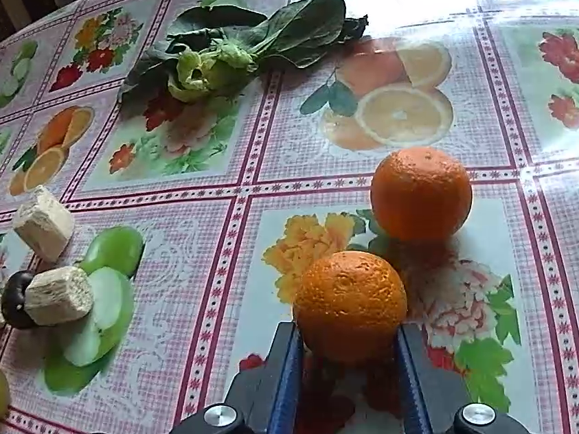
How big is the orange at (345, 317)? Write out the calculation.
Actual size ≈ 3.3 cm
Opposite edges: (332, 360), (367, 252)
Apparent size = √((367 − 332)² + (360 − 252)²) = 114 px
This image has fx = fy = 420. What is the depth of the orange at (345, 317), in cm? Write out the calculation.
Distance = focal length × actual size / apparent size = 420 × 3.3 / 114 = 12.2 cm
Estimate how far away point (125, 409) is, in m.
0.129
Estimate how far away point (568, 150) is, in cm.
16.7
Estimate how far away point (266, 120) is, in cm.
21.8
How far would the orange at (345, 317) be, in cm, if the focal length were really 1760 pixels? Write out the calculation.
Distance = focal length × actual size / apparent size = 1760 × 3.3 / 114 = 50.9 cm
